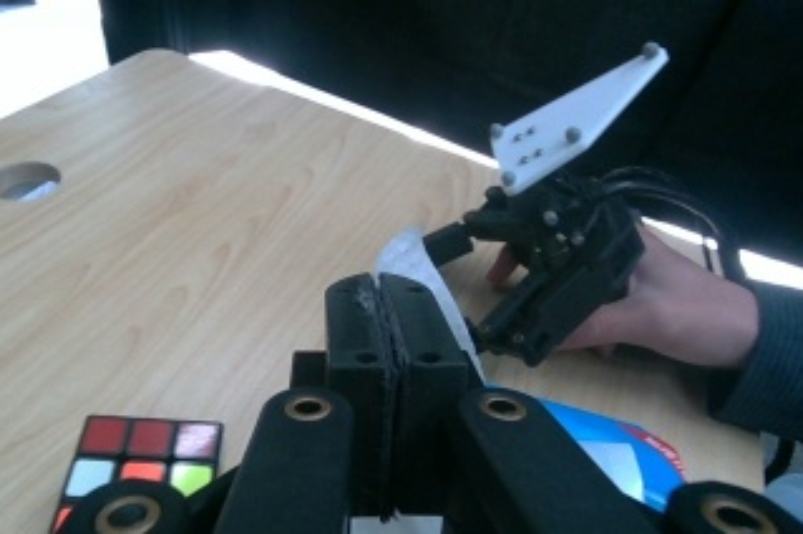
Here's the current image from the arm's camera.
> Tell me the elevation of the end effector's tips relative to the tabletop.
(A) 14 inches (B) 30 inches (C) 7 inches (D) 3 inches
(C)
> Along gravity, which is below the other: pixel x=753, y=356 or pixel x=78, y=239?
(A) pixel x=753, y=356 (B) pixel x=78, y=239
(B)
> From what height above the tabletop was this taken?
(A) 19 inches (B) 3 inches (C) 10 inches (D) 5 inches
(C)
